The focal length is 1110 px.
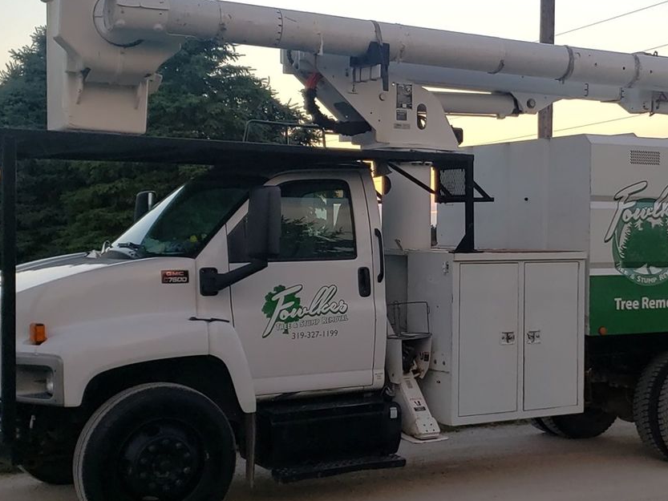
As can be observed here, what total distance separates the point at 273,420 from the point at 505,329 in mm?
2081

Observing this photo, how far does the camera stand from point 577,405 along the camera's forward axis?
925cm

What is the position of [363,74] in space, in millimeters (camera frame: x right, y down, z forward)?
(241, -1396, 8824)

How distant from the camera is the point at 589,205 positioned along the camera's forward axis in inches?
362

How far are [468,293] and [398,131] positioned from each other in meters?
1.46

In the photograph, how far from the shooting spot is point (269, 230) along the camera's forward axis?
7.80 metres

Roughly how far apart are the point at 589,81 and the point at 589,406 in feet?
10.7

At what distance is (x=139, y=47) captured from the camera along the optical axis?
793cm

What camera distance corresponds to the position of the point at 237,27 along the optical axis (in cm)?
807

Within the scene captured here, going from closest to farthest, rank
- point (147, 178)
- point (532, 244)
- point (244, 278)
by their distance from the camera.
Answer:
point (244, 278), point (532, 244), point (147, 178)

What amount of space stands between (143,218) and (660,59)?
190 inches

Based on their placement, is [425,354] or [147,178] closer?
[425,354]

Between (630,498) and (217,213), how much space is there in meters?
3.89

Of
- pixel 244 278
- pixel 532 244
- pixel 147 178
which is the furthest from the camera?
pixel 147 178

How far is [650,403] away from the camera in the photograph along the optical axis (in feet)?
31.6

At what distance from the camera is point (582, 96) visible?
33.2 ft

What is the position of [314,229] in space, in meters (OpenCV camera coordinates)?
(-0.14, -0.16, 8.47)

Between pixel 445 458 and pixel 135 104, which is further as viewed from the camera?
pixel 445 458

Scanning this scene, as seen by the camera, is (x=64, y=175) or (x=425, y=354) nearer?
(x=425, y=354)

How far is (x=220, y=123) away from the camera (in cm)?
3224

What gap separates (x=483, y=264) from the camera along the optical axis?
8.80 meters

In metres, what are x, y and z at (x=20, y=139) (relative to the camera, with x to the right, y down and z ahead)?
(-2.02, -0.72, 7.48)

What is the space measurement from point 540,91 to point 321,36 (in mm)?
2603
